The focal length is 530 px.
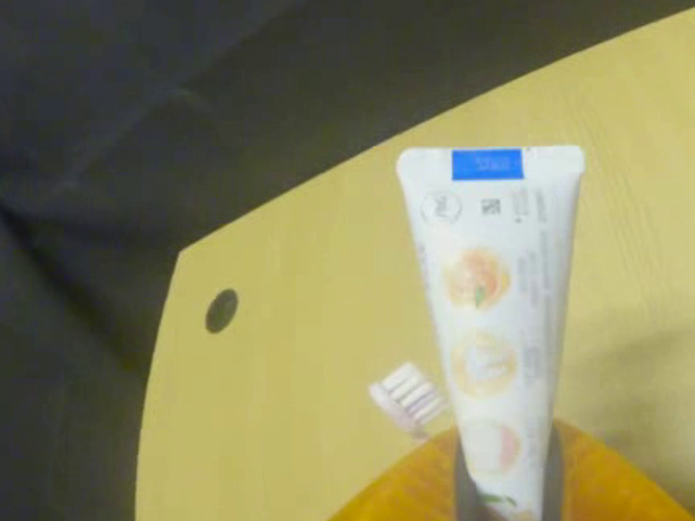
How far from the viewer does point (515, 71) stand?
46.8cm

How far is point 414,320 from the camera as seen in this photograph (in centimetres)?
38.9

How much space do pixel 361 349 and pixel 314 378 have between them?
5.4 cm

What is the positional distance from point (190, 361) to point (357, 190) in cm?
29.2

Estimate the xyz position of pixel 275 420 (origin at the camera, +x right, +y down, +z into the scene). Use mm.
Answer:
(-69, 155, 431)

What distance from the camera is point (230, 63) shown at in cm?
50.3

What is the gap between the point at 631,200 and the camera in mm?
315

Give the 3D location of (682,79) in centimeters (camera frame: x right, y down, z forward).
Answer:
(26.6, -17.0, 33.3)

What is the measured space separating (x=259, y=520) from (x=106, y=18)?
1.831ft

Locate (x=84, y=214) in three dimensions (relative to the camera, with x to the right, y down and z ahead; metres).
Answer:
(-0.419, -0.068, 0.734)

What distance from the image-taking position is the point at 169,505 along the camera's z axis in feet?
1.557

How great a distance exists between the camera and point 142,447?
56.4 cm

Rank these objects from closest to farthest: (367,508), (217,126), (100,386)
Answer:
(367,508) → (217,126) → (100,386)

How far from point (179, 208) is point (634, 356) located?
61.6 centimetres

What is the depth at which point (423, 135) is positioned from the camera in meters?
0.523

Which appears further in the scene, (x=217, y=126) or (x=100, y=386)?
(x=100, y=386)

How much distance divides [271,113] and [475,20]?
0.251 meters

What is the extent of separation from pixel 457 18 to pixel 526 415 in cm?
43.5

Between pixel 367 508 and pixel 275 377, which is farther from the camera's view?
pixel 275 377

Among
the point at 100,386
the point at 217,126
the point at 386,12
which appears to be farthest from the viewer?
the point at 100,386

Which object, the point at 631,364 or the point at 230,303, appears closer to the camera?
the point at 631,364

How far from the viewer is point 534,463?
115mm

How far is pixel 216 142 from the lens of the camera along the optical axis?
60.3 cm
